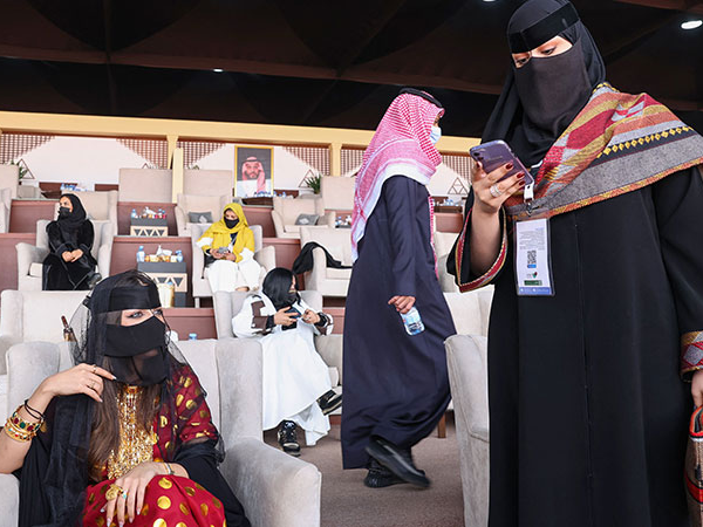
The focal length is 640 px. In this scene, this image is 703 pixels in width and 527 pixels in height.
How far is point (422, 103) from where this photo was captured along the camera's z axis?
7.62ft

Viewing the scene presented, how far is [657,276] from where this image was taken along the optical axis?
1.00 meters

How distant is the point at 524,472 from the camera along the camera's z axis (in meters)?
1.03

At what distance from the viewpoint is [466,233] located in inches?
47.0

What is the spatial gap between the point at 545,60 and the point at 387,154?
1.21m

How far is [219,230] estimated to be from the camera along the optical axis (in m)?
5.49

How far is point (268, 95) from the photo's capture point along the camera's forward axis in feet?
40.5

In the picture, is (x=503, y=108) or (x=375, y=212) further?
(x=375, y=212)

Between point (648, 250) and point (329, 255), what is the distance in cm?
433

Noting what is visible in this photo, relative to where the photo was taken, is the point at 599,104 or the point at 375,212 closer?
the point at 599,104

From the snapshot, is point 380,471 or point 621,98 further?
point 380,471

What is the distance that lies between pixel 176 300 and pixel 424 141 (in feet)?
11.0

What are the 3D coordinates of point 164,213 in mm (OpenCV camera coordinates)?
(-2043, -545, 6984)

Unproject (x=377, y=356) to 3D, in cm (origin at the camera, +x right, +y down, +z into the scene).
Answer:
(9, 32, 218)

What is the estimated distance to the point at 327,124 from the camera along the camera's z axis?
13389 mm

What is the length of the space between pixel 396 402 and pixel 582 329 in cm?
117

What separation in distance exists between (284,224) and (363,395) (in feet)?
18.2

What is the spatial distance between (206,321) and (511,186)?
10.0 ft

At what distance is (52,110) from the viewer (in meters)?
12.3

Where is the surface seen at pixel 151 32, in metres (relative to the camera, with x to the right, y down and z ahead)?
(-3.02, -3.50, 9.65)

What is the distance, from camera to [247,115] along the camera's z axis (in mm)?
12852

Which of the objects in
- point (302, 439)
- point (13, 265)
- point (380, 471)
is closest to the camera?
point (380, 471)

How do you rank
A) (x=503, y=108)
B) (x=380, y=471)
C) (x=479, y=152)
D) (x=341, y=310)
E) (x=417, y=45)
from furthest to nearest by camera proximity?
(x=417, y=45) → (x=341, y=310) → (x=380, y=471) → (x=503, y=108) → (x=479, y=152)
